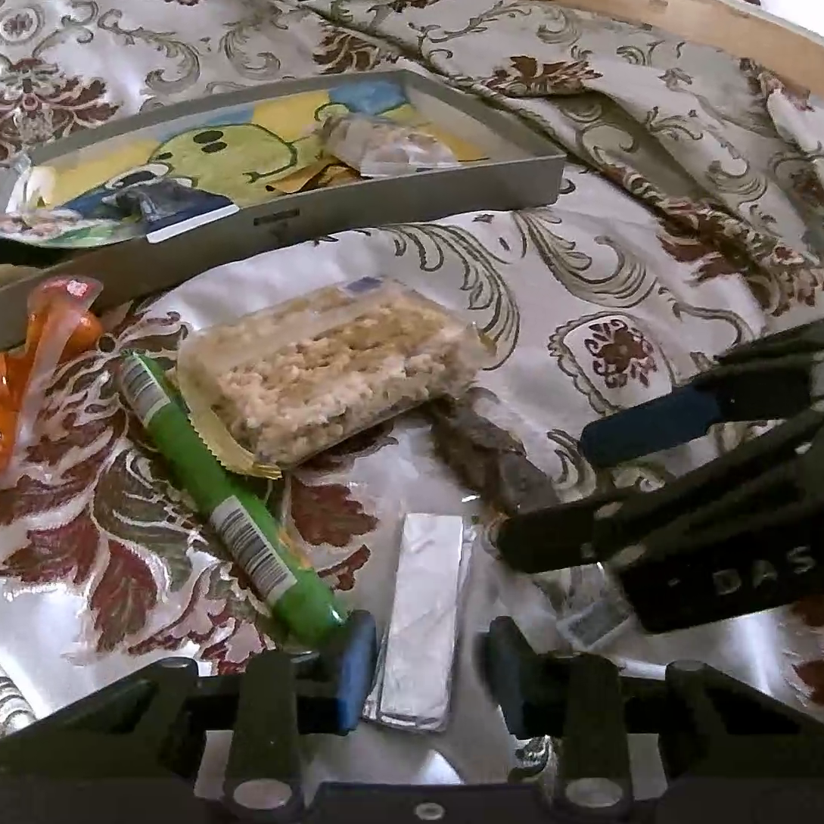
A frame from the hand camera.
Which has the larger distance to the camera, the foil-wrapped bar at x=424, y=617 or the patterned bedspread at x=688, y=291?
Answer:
the patterned bedspread
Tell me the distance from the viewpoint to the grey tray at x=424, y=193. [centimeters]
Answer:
27.0 cm
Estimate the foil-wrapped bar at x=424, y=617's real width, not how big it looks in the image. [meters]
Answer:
0.019 m
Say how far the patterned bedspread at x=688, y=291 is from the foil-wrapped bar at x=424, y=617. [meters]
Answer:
0.247 m
